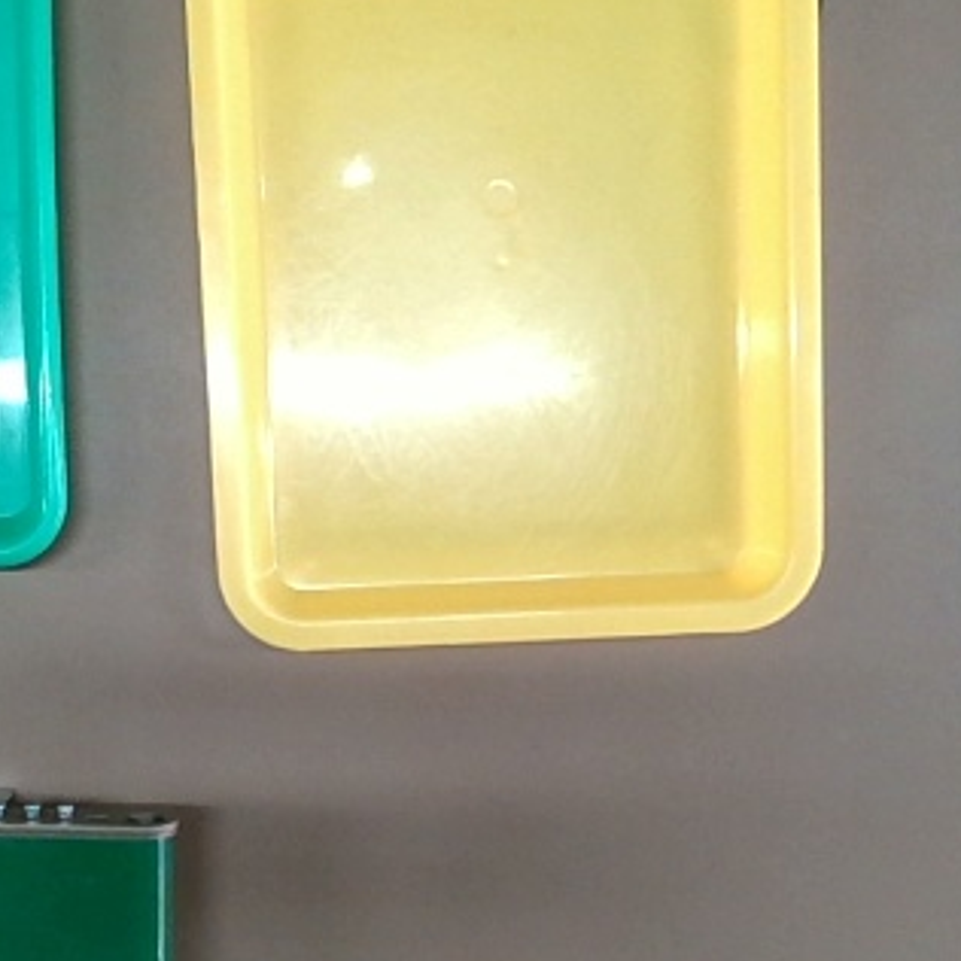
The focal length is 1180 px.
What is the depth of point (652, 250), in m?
0.525
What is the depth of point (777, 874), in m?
0.551
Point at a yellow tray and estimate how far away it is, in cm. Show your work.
Location: (509, 98)
Endpoints: (204, 260), (815, 255)
Apparent size = sqrt((815 - 204)^2 + (260 - 255)^2) = 611 px
True size ≈ 26.3 cm
Depth = focal length * true size / apparent size = 1180 * 26.3 / 611 = 50.8 cm
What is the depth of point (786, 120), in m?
0.500
